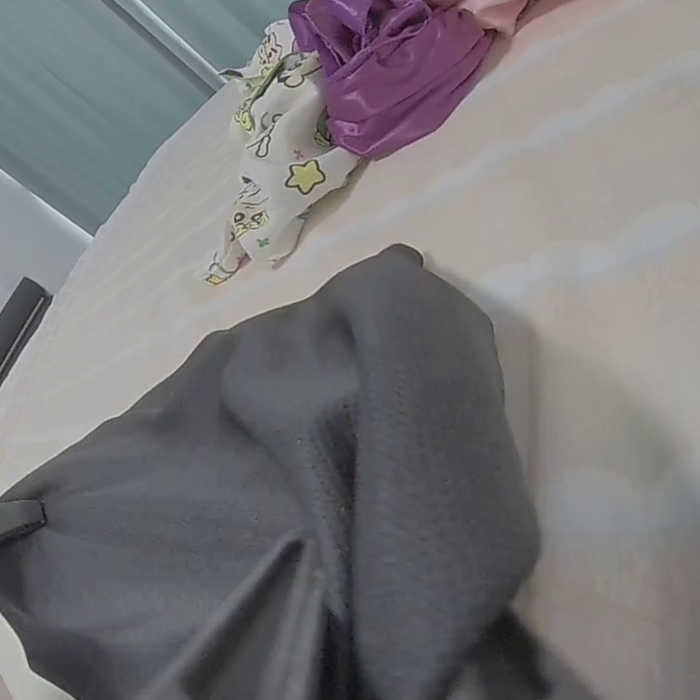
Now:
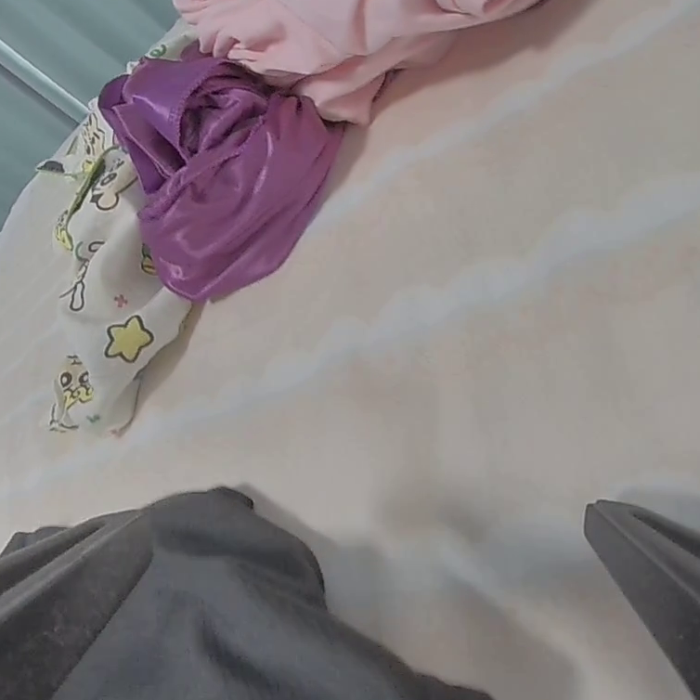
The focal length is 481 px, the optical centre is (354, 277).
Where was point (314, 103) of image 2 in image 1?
[472, 13]
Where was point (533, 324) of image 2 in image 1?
[640, 114]
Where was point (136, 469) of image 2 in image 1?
[295, 280]
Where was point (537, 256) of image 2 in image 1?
[643, 80]
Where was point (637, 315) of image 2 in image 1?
out of view
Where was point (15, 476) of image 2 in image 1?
[156, 331]
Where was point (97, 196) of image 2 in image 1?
[285, 78]
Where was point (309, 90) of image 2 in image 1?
[468, 3]
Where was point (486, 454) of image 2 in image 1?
[606, 188]
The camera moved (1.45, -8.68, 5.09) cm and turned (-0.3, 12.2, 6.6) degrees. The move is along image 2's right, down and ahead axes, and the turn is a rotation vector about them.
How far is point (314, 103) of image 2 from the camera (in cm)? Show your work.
In image 1: (472, 13)
Lens distortion: too large to triangulate
Depth ≈ 23.0 cm
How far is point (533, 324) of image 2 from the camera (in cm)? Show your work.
In image 1: (640, 114)
Lens distortion: too large to triangulate
Depth ≈ 13.1 cm
